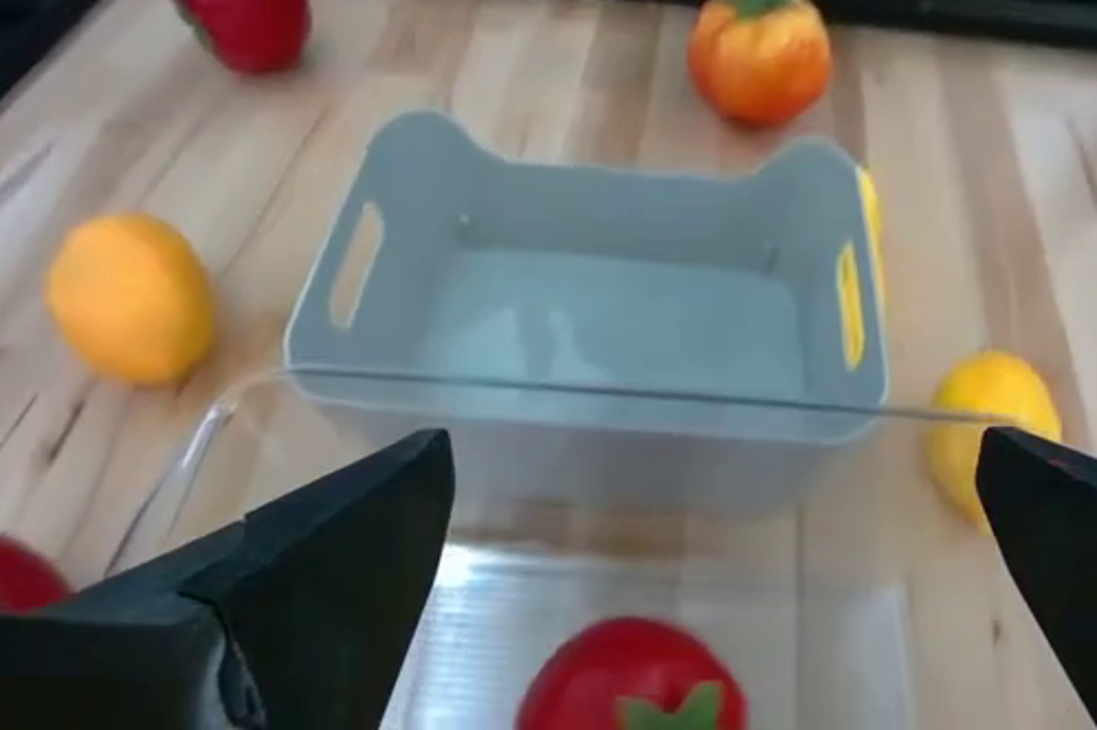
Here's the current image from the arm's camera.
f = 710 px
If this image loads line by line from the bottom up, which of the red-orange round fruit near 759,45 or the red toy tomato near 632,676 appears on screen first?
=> The red toy tomato
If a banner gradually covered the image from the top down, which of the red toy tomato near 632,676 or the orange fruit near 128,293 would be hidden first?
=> The orange fruit
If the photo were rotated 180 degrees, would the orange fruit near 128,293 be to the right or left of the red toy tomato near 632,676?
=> Right
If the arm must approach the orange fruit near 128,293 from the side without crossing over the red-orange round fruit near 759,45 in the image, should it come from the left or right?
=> Left
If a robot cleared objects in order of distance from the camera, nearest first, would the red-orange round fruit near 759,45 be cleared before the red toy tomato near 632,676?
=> No
